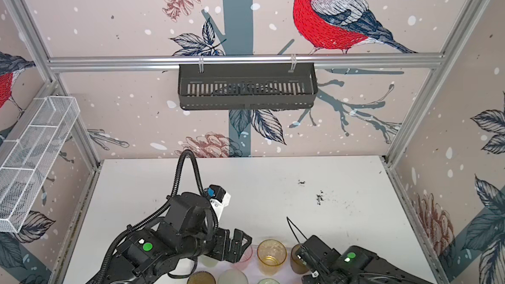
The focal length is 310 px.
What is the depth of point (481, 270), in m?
0.822
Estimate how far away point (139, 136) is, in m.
1.181
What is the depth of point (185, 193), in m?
0.568
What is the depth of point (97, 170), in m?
1.247
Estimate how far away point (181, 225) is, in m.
0.525
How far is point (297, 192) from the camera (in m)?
1.135
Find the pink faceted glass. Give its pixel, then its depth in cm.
(248, 254), 88.0 cm
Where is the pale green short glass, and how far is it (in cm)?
(207, 261), 93.9 cm
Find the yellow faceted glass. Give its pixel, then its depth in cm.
(270, 255), 94.1 cm
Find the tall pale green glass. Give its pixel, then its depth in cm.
(232, 283), 81.6 cm
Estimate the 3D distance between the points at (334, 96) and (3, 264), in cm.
109.6
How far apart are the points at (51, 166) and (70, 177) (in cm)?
35.3
